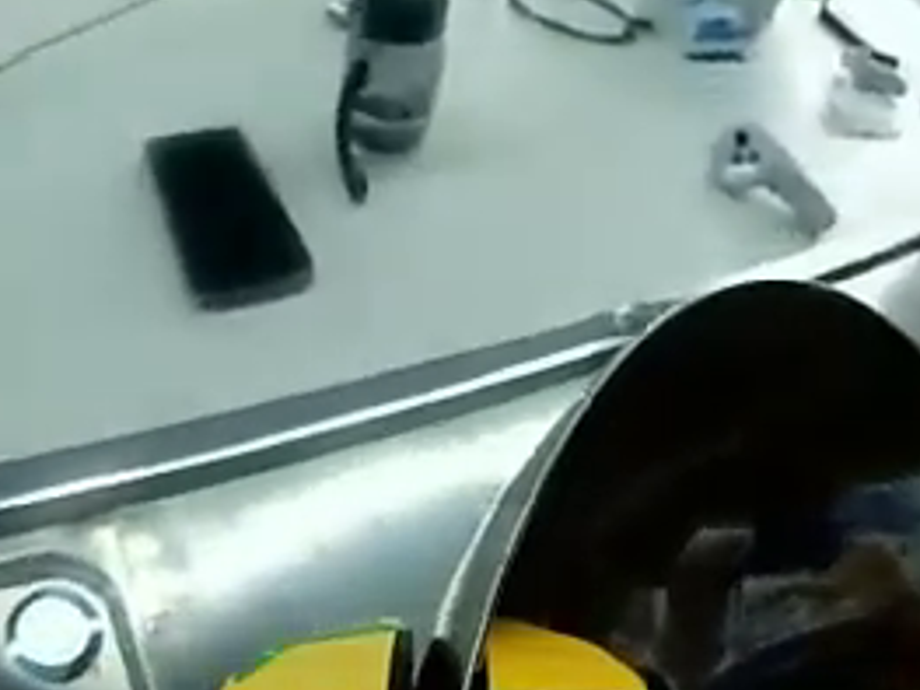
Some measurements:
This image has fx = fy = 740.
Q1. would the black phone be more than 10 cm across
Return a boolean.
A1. False

